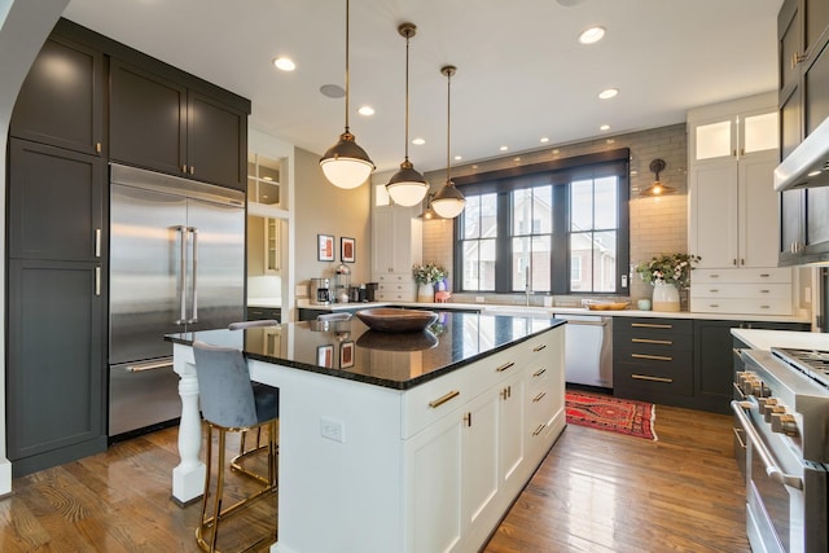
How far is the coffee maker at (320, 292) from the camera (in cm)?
534.8
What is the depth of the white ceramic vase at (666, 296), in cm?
418.0
